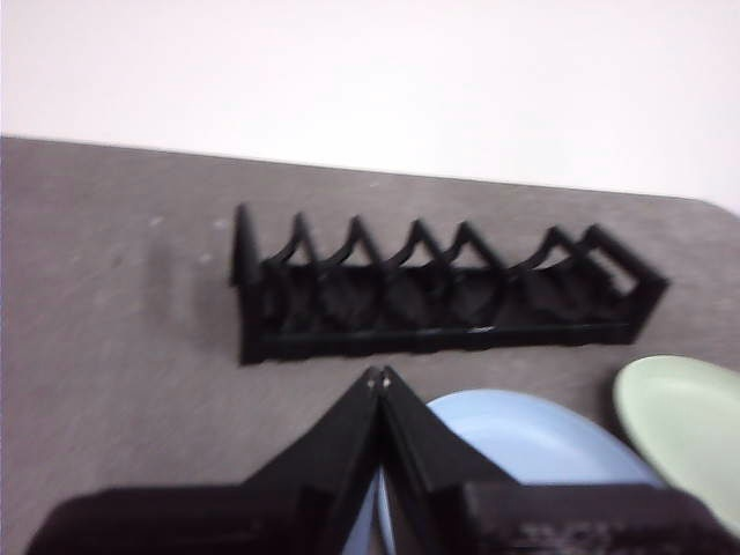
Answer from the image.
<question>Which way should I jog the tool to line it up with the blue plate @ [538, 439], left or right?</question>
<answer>right</answer>
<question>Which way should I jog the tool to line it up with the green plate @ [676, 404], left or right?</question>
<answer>right</answer>
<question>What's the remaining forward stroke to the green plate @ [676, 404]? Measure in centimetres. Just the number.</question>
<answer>28.9</answer>
